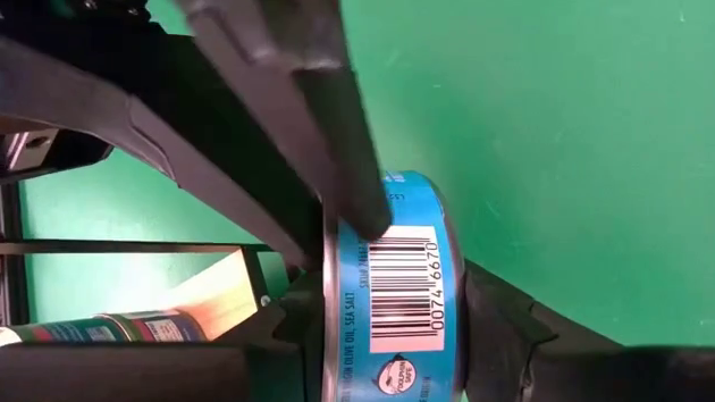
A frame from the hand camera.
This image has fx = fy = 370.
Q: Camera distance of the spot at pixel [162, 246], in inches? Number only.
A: 7.1
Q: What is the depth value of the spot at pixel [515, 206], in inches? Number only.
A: 7.5
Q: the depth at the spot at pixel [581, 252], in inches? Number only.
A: 6.8
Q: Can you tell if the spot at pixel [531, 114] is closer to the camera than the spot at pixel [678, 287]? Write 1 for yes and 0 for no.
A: 0
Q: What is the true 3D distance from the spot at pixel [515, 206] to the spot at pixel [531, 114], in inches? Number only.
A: 1.9
